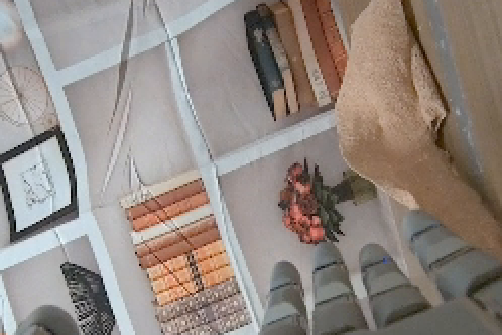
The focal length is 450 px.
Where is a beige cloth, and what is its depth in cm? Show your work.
Pixel: (392, 114)
Endpoints: (352, 165), (439, 128)
Size in the image = √((439 − 352)² + (165 − 128)²) = 95 px
True size ≈ 6.0 cm
Distance = focal length × true size / size in the image = 450 × 6.0 / 95 = 28.4 cm
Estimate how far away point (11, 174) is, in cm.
56.5
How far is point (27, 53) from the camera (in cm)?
54.8
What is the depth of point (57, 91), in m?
0.555
